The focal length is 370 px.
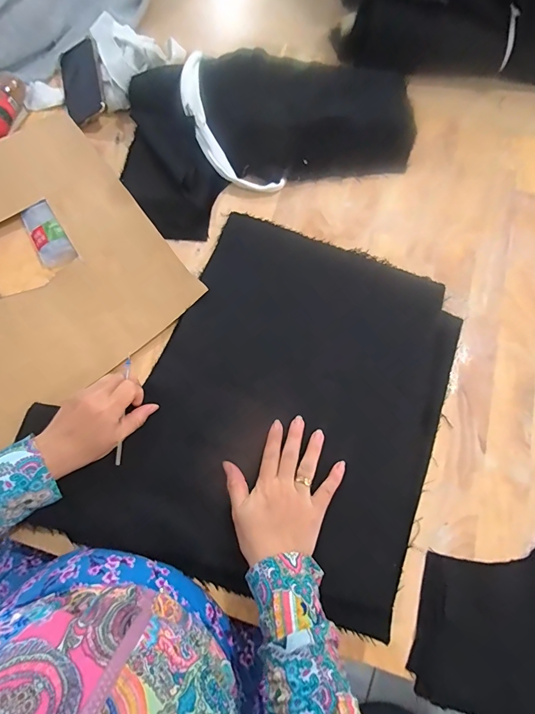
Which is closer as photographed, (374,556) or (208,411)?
(374,556)

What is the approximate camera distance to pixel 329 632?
0.329 meters

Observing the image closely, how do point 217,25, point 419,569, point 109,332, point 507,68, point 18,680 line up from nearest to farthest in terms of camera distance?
point 18,680
point 419,569
point 109,332
point 507,68
point 217,25

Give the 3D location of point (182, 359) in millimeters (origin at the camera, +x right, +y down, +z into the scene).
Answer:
(-109, 4, 479)

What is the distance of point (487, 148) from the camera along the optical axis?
2.003 feet

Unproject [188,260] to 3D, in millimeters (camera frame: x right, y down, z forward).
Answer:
(-113, -138, 531)

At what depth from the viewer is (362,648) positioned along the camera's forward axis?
0.386 meters

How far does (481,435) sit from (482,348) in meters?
0.118

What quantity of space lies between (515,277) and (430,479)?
12.68 inches

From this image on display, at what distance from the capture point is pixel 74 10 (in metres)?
0.645

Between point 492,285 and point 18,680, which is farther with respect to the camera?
point 492,285

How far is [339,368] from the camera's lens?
48.7cm

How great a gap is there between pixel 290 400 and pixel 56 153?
0.488 m

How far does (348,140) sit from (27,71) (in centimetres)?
57.0

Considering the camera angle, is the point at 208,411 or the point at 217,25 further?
the point at 217,25

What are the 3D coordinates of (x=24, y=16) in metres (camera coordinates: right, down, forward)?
(-0.393, -0.551, 0.604)

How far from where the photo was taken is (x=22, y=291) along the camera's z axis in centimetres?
50.4

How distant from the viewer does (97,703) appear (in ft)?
0.676

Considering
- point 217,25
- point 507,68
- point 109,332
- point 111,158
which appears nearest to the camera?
point 109,332

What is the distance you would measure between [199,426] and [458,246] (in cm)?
45.2

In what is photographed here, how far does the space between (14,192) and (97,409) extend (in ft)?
1.216

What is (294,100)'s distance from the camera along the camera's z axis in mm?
525

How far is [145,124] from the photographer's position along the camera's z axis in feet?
1.805
